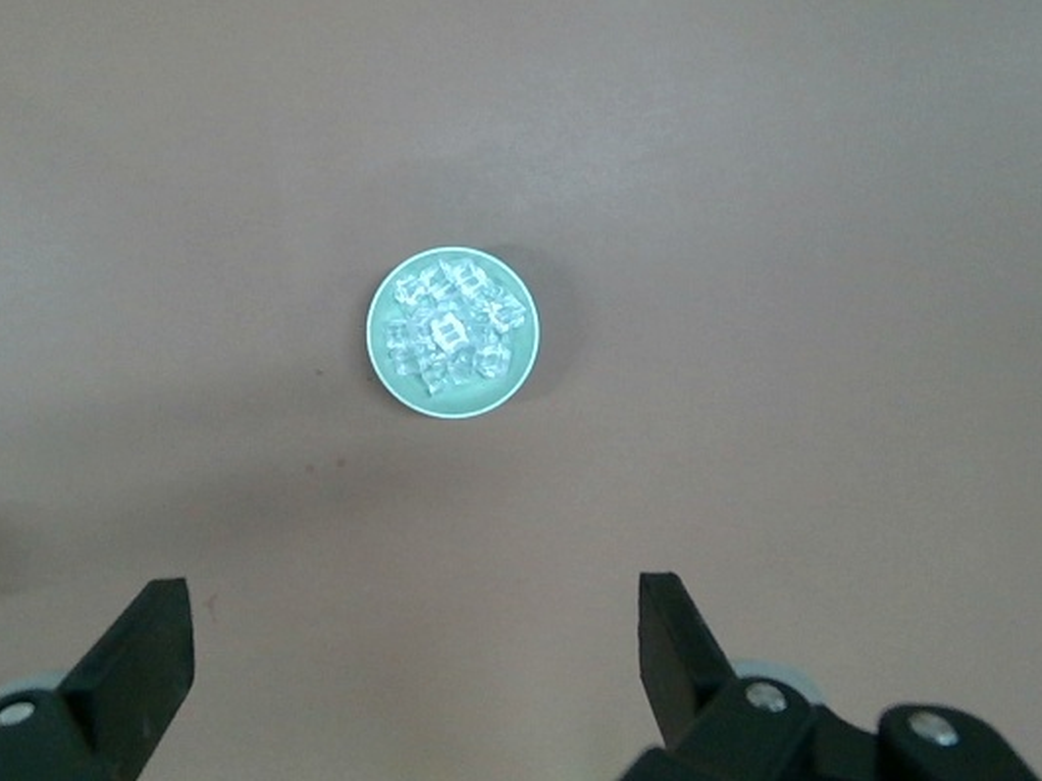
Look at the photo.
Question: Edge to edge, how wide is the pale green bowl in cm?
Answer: About 13.5 centimetres

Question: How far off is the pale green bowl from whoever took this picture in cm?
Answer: About 60.9 centimetres

